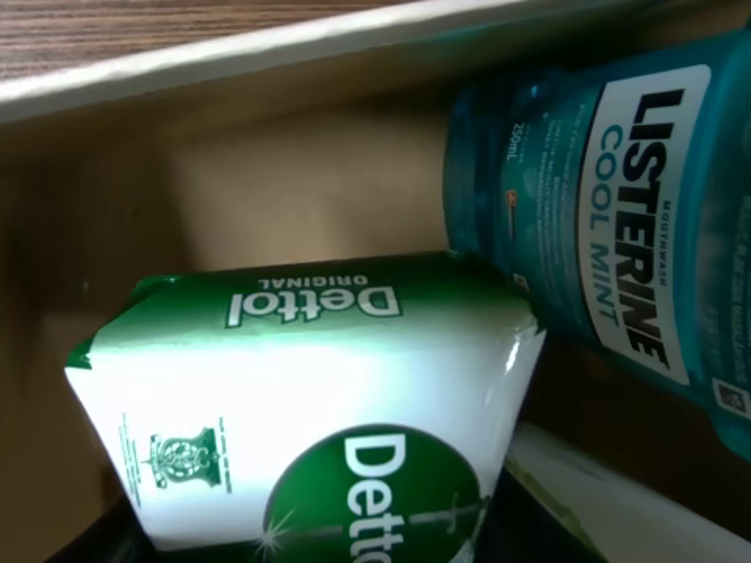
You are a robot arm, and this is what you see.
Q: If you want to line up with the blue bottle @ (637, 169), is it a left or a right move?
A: right
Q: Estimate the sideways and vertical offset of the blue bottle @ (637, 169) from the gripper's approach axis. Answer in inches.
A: 2.2 inches to the right, 2.0 inches up
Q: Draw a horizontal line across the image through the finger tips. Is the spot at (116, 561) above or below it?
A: below
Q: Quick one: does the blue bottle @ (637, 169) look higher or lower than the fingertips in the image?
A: higher
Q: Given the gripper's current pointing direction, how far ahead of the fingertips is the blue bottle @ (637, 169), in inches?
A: 0.8 inches
